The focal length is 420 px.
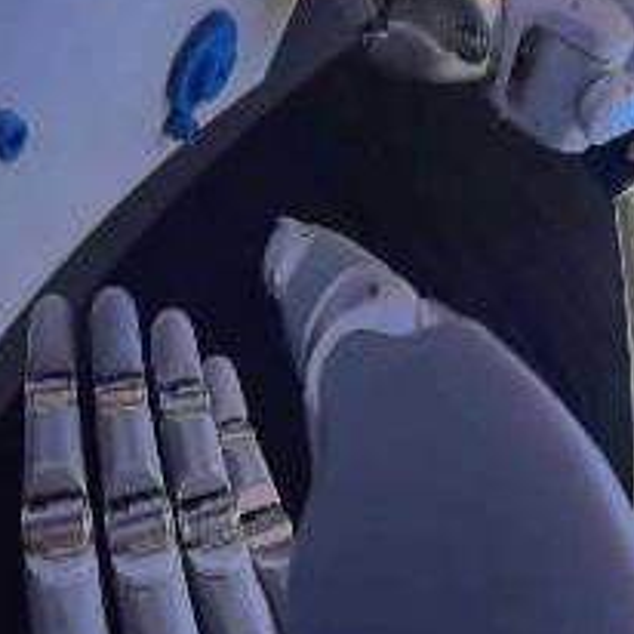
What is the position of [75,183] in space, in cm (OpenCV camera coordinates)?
(-13.8, -6.6, 21.7)

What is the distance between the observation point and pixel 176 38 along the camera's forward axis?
228 millimetres

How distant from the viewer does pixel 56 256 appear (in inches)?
9.46

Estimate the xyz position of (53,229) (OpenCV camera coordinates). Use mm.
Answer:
(-154, -47, 220)

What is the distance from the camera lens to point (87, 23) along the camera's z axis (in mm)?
149

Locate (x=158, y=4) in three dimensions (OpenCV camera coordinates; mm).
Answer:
(-81, -131, 189)

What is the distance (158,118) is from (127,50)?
80mm

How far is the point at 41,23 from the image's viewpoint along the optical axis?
0.12 meters

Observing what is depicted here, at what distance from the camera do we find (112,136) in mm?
229

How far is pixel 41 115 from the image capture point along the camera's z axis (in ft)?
0.52

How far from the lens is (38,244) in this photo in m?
0.21

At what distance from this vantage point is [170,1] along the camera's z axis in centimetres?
19.7

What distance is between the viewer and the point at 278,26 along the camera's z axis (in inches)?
14.56

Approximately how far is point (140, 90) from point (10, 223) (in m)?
0.10
